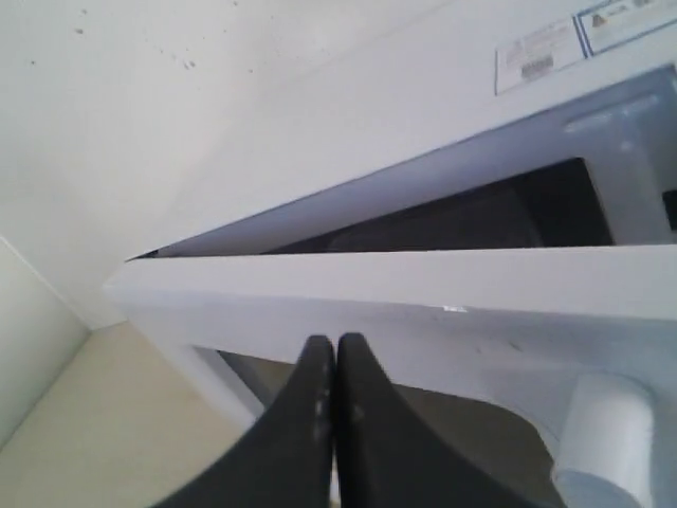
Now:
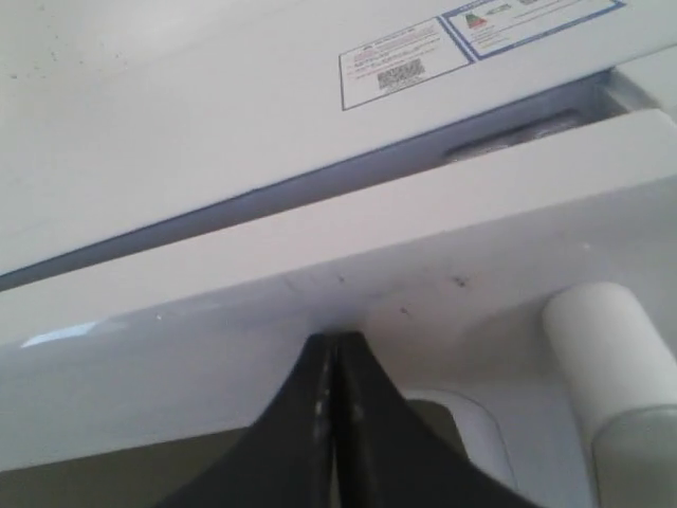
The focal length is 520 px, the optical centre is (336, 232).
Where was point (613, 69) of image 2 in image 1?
[673, 63]
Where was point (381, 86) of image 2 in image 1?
[522, 75]
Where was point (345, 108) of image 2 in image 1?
[497, 93]
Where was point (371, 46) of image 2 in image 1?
[521, 41]
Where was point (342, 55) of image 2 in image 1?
[498, 48]
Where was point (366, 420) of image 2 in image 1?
on the gripper
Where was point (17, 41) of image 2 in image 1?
[255, 48]
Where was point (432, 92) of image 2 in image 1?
[555, 81]
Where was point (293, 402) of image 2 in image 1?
on the gripper
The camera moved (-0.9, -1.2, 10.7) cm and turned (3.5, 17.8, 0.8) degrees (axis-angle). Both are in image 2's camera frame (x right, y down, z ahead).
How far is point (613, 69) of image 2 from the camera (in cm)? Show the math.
In image 1: (673, 63)
Lens distortion: small
Corrected for the turn = (673, 63) rotated by (-3.5, -17.8, -0.8) degrees = (472, 114)
Parallax in x = 472 - 613 = -141 px
Pixels from centre = 472 - 336 = 136 px
Depth = (focal length * move right - pixels from centre * move ahead) / parallax = (520 * (-0.9) - 136 * 10.7) / (-141) = (-468 - 1455.2) / (-141) = -1923.2 / (-141) = 13.6 cm
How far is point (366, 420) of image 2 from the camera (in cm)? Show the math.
In image 1: it moves with the camera, so can't triangulate
Estimated depth ≈ 8.1 cm
